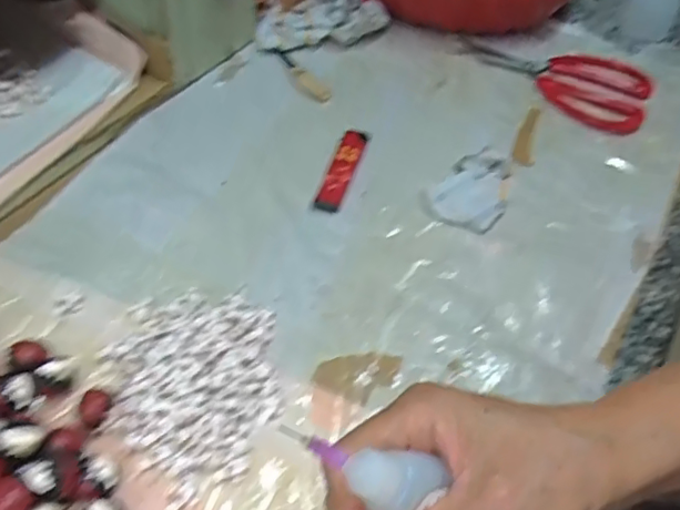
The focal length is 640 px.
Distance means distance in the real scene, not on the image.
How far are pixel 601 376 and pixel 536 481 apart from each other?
0.508 feet

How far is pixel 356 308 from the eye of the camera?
14.88 inches

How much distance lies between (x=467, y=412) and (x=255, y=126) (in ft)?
1.046

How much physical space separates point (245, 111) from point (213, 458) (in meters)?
0.291

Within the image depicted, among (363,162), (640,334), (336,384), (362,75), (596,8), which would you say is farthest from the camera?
(596,8)

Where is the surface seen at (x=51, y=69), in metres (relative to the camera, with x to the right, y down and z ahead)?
(-0.214, -0.138, 0.477)

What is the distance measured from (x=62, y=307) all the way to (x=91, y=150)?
0.438 feet

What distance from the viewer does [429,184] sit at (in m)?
0.435

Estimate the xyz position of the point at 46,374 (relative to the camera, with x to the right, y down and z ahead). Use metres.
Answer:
(-0.146, 0.059, 0.320)

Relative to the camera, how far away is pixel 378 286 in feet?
1.280

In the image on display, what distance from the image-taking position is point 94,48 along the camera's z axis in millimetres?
478

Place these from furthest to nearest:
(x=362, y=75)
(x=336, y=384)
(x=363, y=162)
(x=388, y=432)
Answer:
(x=362, y=75), (x=363, y=162), (x=336, y=384), (x=388, y=432)

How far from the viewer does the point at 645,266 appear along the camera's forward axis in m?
0.422

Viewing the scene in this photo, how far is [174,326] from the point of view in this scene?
1.143ft

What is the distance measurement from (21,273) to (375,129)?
256 mm

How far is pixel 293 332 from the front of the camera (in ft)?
1.199

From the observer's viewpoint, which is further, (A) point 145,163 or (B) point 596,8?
(B) point 596,8

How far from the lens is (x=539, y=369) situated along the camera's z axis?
36.3 cm

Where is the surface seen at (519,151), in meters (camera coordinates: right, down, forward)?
(0.132, -0.076, 0.471)

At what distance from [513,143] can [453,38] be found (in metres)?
0.150

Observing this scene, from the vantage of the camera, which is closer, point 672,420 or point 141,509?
point 672,420

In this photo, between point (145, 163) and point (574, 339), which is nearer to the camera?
point (574, 339)

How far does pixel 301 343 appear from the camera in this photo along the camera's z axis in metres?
0.362
